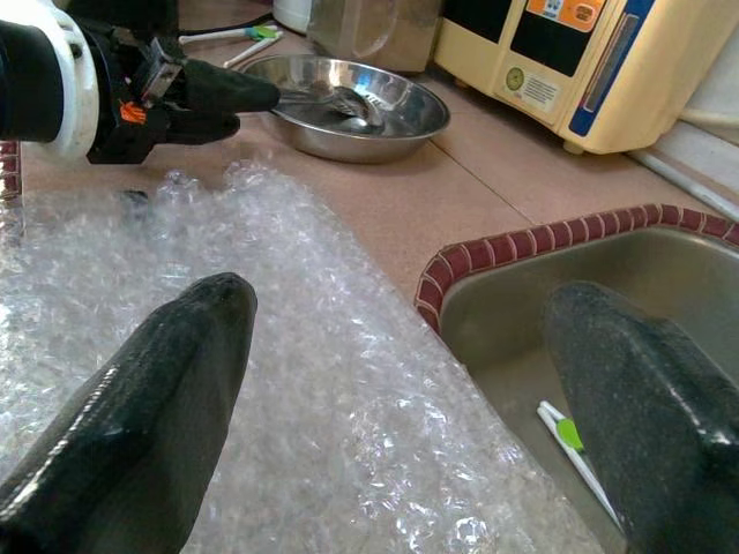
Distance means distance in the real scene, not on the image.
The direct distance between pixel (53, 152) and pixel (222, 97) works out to 9.1 cm.
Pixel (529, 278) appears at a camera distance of 31.0 cm.
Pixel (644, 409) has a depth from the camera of 6.7 cm.
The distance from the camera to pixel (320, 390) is 14.1 cm.
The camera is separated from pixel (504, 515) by 11.8 cm.
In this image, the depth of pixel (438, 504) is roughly 11.9 cm.
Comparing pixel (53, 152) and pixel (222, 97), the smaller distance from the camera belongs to pixel (53, 152).
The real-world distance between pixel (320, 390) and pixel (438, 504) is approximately 4.7 cm.
